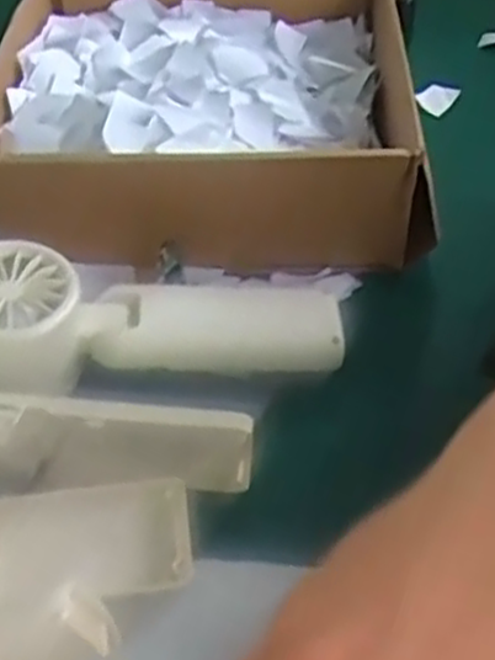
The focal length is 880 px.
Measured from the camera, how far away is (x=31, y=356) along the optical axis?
35.0 cm

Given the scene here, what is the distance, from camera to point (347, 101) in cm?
48.6

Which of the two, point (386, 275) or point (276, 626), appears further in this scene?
point (386, 275)

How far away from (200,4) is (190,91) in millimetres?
86

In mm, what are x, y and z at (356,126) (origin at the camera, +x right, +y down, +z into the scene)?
(58, -109, 463)

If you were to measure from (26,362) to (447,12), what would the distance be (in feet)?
1.308

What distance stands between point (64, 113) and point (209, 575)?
241 mm

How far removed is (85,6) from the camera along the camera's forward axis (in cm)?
53.4

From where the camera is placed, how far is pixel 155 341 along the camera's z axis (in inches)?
14.58

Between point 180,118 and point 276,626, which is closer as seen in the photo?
point 276,626

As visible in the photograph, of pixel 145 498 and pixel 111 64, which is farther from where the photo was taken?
pixel 111 64

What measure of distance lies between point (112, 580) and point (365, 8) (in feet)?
1.197

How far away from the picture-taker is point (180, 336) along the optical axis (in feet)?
1.219

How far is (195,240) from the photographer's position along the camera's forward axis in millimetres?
419

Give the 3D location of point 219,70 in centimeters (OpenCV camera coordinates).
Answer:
(-1.6, -14.6, 49.2)

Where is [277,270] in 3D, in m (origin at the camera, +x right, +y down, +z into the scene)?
(0.015, -0.029, 0.431)

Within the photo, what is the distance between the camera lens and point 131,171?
38.4cm

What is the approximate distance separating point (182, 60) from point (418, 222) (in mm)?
174

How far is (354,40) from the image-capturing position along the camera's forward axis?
20.59 inches

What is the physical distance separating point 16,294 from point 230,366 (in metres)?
0.091

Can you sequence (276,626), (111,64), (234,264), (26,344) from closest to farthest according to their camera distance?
(276,626) → (26,344) → (234,264) → (111,64)

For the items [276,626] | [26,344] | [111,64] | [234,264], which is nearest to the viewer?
[276,626]

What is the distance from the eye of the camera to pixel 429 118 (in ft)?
1.734
